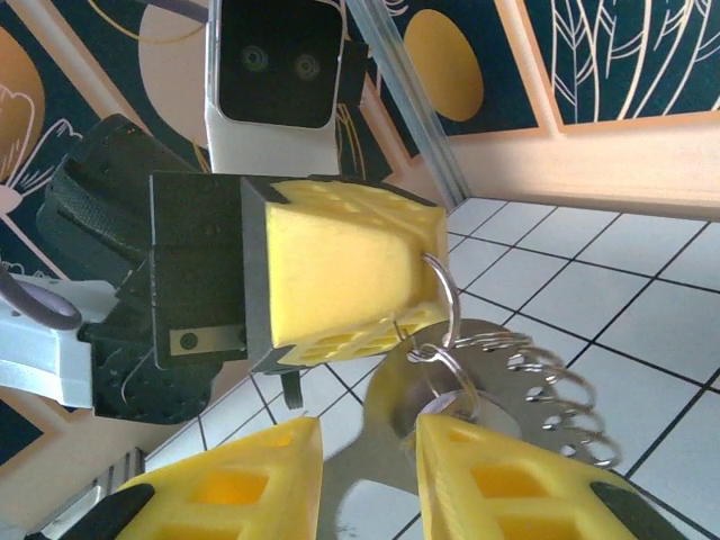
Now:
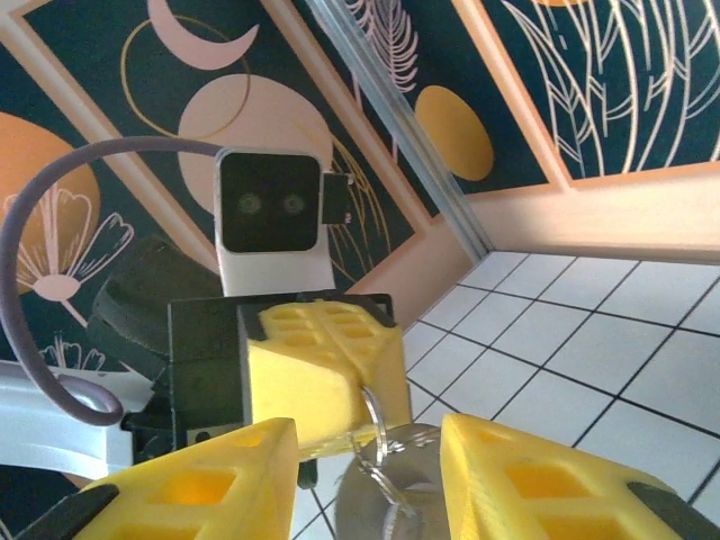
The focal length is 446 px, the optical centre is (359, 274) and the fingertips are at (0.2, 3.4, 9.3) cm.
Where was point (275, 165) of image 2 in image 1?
[289, 13]
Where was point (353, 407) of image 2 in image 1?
[412, 277]
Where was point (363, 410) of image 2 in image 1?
[426, 281]
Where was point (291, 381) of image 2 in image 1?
[327, 248]
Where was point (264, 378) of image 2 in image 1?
[290, 246]
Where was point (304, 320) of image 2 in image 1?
[327, 193]
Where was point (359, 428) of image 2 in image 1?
[416, 306]
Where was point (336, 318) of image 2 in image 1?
[365, 195]
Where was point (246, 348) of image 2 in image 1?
[265, 213]
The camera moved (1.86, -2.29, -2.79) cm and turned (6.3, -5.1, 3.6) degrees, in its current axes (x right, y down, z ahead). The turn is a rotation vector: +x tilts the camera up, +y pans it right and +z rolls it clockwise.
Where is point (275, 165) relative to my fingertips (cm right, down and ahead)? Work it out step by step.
Match in image 1: (289, 13)
Lens distortion: small
Without the rotation = (289, 13) rotated by (-6.3, 5.1, -3.6) degrees = (318, 81)
Shift in y = 81 - 165 = -84 px
Pixels from centre = 81 - 274 = -193 px
Depth = (focal length * move down - pixels from centre * move ahead) / shift = (446 * (-2.29) - (-193) * (-2.79)) / (-84) = (-1021.34 - 538.47) / (-84) = -1559.81 / (-84) = 18.6 cm
Right of the camera = (x - centre x) * depth / focal length = (275 - 359) * 18.6 / 446 = -3.5 cm
Down from the camera = (y - centre y) * depth / focal length = (165 - 274) * 18.6 / 446 = -4.5 cm
From the fingertips = (right, down, depth) - fingertips = (-3.5, -4.5, 18.6) - (0.2, 3.4, 9.3) = (-3.7, -7.9, 9.3) cm
Between the fingers? no
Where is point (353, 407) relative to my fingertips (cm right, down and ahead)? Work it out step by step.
Match in image 1: (412, 277)
Lens distortion: small
Without the rotation = (412, 277) rotated by (-6.3, 5.1, -3.6) degrees = (455, 322)
Shift in x = 455 - 353 = 102 px
Pixels from centre = 455 - 359 = 96 px
Depth = (focal length * move right - pixels from centre * move ahead) / shift = (446 * 1.86 - 96 * (-2.79)) / 102 = (829.56 - (-267.84)) / 102 = 1097.4 / 102 = 10.8 cm
Right of the camera = (x - centre x) * depth / focal length = (353 - 359) * 10.8 / 446 = -0.1 cm
Down from the camera = (y - centre y) * depth / focal length = (407 - 274) * 10.8 / 446 = 3.2 cm
From the fingertips = (right, down, depth) - fingertips = (-0.1, 3.2, 10.8) - (0.2, 3.4, 9.3) = (-0.3, -0.2, 1.5) cm
Between the fingers? maybe
